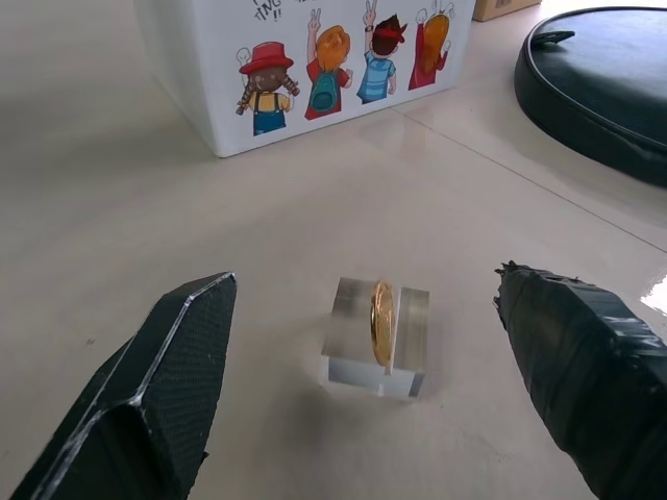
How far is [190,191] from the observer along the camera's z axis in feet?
0.70

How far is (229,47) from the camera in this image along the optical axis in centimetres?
18.8

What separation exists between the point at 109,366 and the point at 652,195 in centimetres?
26.8

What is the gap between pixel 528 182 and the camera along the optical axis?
0.742 ft

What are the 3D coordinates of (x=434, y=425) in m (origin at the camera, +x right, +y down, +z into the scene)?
(0.034, 0.056, 0.130)

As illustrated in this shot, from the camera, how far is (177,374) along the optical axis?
68mm

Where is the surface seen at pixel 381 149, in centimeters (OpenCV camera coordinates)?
(3.3, -6.0, 24.4)

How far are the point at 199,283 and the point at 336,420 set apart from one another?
0.07m

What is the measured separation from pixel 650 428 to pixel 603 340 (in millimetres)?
13

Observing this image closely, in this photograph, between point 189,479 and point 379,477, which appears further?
point 379,477

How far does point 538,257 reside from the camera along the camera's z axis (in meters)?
0.18

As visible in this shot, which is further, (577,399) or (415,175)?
(415,175)

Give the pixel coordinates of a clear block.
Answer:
[348, 335]

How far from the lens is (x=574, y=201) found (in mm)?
216

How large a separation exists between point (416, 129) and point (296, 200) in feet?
0.34

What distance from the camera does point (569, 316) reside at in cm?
7.4

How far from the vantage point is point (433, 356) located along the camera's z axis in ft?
0.48

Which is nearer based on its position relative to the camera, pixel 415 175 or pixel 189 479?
pixel 189 479
